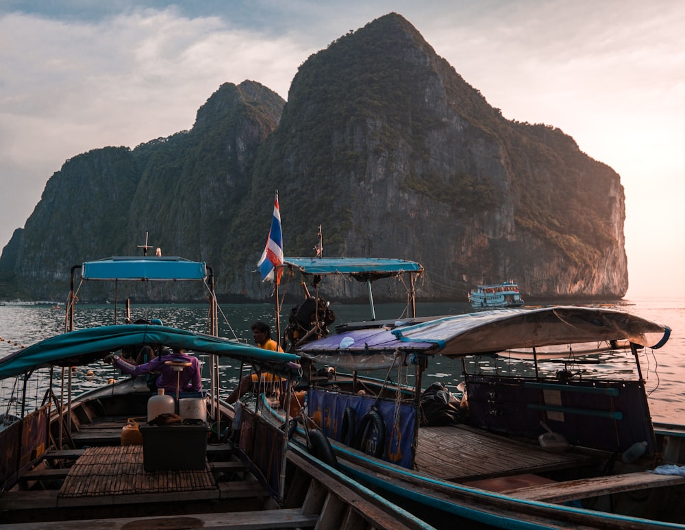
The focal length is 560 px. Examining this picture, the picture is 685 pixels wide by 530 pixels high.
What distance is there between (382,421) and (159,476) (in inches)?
103

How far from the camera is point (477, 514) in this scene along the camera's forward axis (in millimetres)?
4910

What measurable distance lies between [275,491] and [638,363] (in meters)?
4.60

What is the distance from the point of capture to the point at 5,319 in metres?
72.8

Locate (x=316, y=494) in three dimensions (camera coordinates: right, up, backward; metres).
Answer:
(-0.26, -2.36, -5.73)

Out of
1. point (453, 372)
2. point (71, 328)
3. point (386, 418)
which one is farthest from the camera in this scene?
point (453, 372)

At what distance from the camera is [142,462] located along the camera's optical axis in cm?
667

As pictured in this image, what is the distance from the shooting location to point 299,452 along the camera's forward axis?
6996 mm

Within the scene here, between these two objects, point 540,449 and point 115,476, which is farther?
point 540,449

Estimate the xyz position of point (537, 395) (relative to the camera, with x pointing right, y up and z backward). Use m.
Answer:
(2.72, -1.83, -7.80)

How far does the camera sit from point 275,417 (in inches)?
356

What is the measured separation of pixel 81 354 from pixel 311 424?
434cm

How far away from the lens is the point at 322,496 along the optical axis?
5.72 m

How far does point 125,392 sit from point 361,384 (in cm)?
480

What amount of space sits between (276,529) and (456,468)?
7.61 ft

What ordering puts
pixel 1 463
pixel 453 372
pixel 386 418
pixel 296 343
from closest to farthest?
pixel 1 463 → pixel 386 418 → pixel 296 343 → pixel 453 372

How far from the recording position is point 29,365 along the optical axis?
5.37 meters

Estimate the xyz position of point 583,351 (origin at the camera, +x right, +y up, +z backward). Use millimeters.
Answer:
(3624, -1295, -8375)

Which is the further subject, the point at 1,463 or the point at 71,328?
the point at 71,328

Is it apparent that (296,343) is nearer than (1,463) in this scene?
No

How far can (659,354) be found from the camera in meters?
31.5

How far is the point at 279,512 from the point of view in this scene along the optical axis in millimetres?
5461

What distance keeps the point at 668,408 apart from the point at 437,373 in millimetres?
10532
